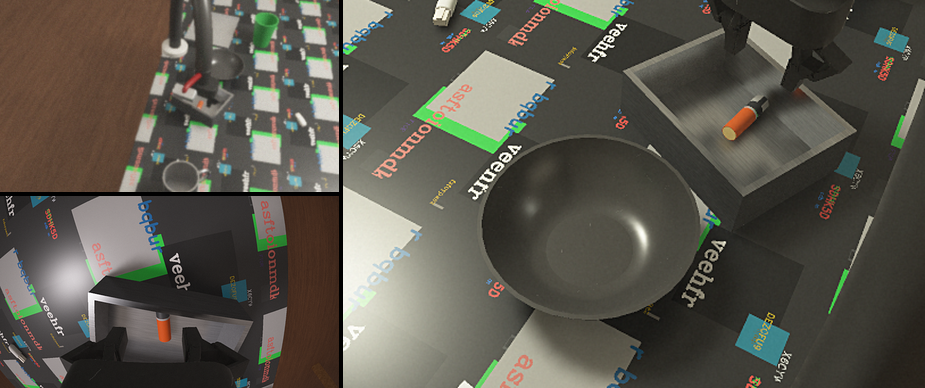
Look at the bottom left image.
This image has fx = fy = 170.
**Question:** Which one is farther, camera-wise: the plug @ (17, 353) or the battery @ (163, 326)?
**Answer:** The plug

**Question:** i need the depth for the tray @ (163, 303)
**Answer:** 14.1 cm

**Question:** Checking: how far is the plug @ (17, 353) from the tray @ (163, 303)?
**Answer:** 30.9 cm

**Question:** The surface at (93, 310) or the surface at (237, 273), which one's closer?
**Answer:** The surface at (93, 310)

**Question:** What is the distance between the camera and the surface at (181, 283)?
**Answer:** 17.6 cm

**Question:** please estimate depth for the surface at (138, 326)
**Answer:** 19.3 cm

**Question:** Give the depth of the surface at (299, 244) relative to the camera.
**Answer:** 93.8 cm

**Question:** The surface at (135, 285) vs the surface at (44, 387): is the first one farther from the camera? True or false?
**Answer:** False

